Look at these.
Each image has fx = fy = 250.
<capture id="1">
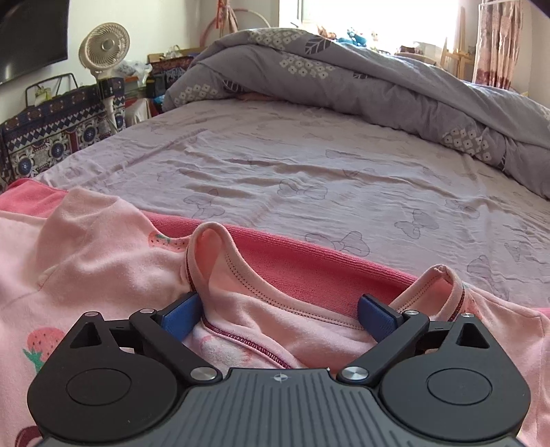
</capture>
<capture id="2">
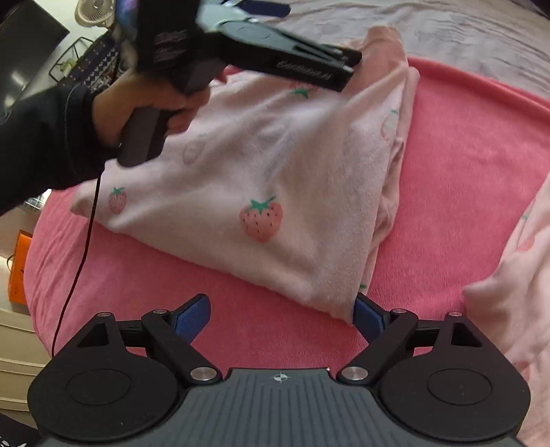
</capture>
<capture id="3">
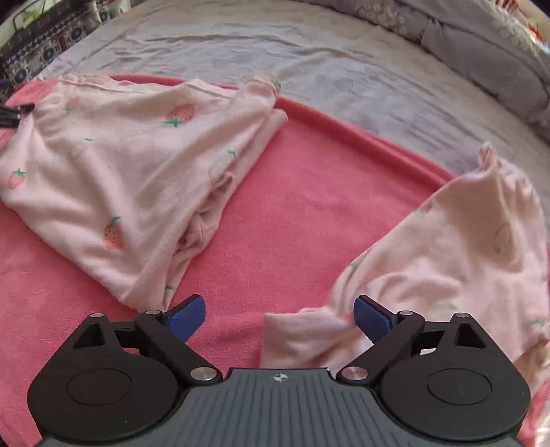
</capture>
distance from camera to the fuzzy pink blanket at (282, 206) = 21 centimetres
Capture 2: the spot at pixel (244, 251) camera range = 18 centimetres
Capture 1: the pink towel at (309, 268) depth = 17 centimetres
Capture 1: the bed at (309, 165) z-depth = 31 centimetres
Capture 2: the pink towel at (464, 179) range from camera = 15 centimetres
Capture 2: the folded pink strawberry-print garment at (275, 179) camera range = 18 centimetres
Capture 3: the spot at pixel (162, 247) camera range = 16 centimetres
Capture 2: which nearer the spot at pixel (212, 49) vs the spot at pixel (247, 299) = The spot at pixel (212, 49)
